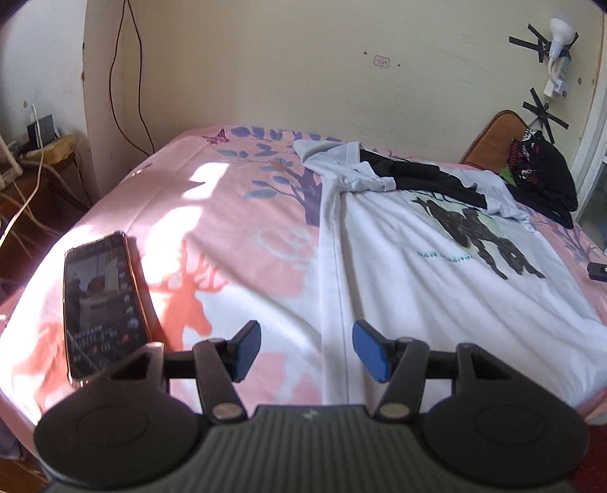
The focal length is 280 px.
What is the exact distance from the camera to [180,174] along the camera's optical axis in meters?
0.379

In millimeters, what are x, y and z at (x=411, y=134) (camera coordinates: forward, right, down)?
(599, 241, -299)

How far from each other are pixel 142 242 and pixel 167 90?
448 mm

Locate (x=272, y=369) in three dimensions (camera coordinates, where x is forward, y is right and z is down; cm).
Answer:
(18.4, -2.7, 7.6)

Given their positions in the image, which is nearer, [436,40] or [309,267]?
[309,267]

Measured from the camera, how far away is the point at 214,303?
8.59 inches

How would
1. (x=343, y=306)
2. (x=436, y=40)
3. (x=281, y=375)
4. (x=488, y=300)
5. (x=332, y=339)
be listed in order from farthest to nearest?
(x=436, y=40), (x=488, y=300), (x=343, y=306), (x=332, y=339), (x=281, y=375)

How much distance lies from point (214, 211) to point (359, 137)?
1.408 ft

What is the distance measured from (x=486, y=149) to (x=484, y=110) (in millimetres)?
108

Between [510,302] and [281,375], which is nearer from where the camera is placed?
[281,375]

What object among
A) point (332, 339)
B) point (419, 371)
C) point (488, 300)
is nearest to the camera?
point (419, 371)

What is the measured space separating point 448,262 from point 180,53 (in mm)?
637

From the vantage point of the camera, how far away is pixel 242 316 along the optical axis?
0.212m

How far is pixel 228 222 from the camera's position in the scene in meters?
0.303

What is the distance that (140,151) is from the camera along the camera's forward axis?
1.776 feet

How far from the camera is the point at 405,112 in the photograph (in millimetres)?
564

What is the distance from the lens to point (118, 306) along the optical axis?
0.608 feet

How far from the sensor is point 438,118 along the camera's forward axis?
57.0 centimetres

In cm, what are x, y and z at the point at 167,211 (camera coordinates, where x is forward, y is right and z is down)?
(30.2, -17.0, -5.6)

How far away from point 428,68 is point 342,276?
555 millimetres

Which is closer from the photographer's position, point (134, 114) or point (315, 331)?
point (315, 331)

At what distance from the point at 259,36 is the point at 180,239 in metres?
0.469

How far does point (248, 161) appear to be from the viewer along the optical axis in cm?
44.9
